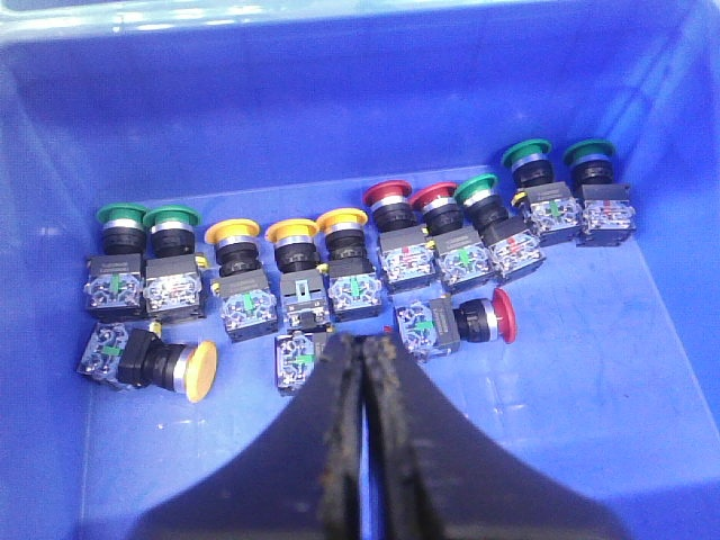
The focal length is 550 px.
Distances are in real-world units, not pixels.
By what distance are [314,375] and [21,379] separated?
254mm

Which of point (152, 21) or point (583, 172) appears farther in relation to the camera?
point (583, 172)

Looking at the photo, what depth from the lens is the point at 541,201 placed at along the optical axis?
0.402m

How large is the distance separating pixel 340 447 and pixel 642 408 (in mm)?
357

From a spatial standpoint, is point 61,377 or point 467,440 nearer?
point 467,440

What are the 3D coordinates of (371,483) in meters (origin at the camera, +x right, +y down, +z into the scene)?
(0.002, 0.037, 0.085)

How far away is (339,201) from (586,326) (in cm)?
20.2

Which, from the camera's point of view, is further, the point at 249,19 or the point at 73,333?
the point at 73,333

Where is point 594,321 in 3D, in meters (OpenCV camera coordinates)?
(0.165, 0.054, 0.391)

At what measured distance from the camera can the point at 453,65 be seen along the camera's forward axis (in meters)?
0.346

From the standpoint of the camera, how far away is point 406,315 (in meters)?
0.368

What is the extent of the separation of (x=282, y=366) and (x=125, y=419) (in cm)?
10.6

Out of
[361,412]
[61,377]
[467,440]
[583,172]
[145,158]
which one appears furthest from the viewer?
[583,172]

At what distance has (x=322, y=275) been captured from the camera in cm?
38.4

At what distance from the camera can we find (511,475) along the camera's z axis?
6.1 centimetres

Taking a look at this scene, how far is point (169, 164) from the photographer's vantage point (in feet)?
1.270

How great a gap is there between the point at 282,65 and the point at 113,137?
0.401 feet

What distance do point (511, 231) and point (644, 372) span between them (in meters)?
0.129

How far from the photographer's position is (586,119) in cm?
41.5

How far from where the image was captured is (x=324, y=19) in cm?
30.2

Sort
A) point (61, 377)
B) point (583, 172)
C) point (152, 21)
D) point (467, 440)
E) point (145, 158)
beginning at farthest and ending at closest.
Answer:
point (583, 172)
point (145, 158)
point (61, 377)
point (152, 21)
point (467, 440)

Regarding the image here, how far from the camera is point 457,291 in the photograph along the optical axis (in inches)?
15.37

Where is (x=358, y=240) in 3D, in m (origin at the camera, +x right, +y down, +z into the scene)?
(-0.002, -0.003, 0.389)
